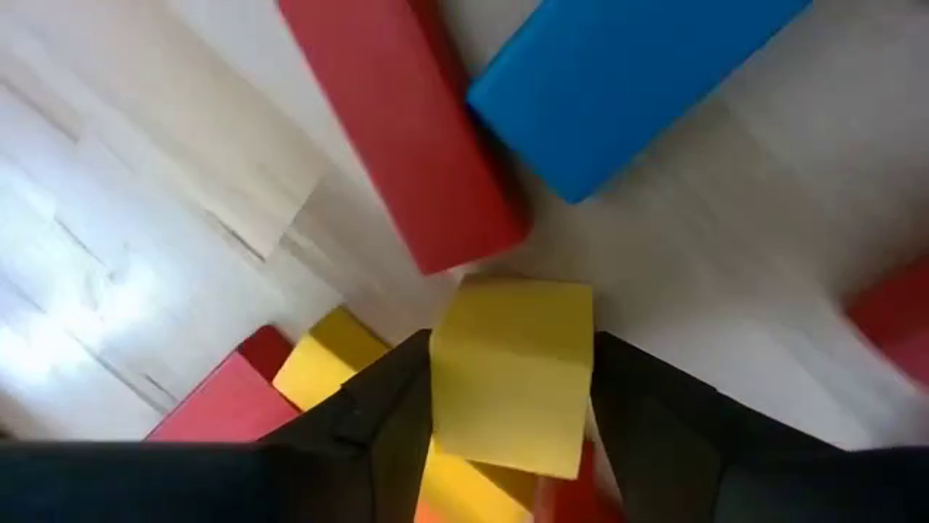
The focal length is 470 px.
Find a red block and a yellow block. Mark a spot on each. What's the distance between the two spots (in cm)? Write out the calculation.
Red block: at (388, 70), depth ~ 8.6 cm
Yellow block: at (511, 346), depth ~ 8.6 cm
Offset in the image plane ~ 5.5 cm
Depth offset = 8.6 - 8.6 = 0.0 cm
Straight-line distance = sqrt(offset in the image plane**2 + depth offset**2) = sqrt(5.5**2 + 0.0**2) = 5.5 cm
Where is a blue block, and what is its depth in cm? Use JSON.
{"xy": [607, 64], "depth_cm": 7.6}
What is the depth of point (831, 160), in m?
0.085
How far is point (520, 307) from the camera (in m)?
0.099
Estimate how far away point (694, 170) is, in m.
0.092
